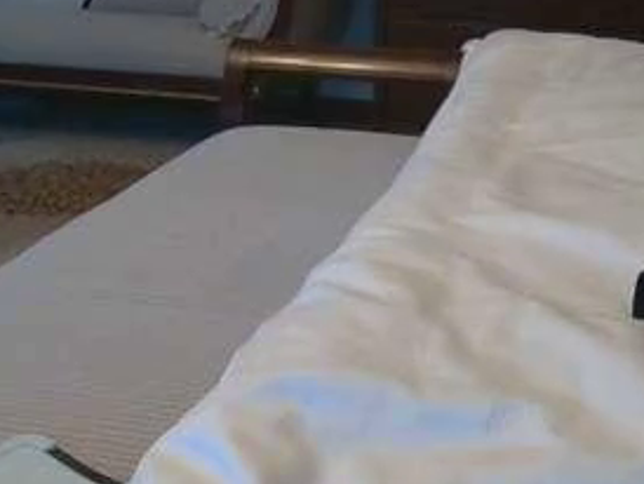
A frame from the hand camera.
camera to the spot at 553,456 longer than camera to the spot at 99,92? (Y/N)
Answer: N
Does the spot at 231,15 sit beyond the 1 metre mark from the camera? (Y/N)
Answer: Y
the depth at the spot at 158,27? Report lengths in meters.
Answer: roughly 3.33 metres
Taking depth into account, what's the distance between the spot at 231,15 and the spot at 638,5? Report lengths in meters.
Answer: roughly 1.34 metres
Depth estimate for the spot at 520,179, please. Report lengths in meters.
Answer: roughly 0.82 metres
Compute the depth of the spot at 518,36 in camera coordinates. Report lengths in meters.
Answer: roughly 1.64 metres
what depth is the spot at 638,5 at
Report lengths in meters.
Answer: roughly 2.97 metres
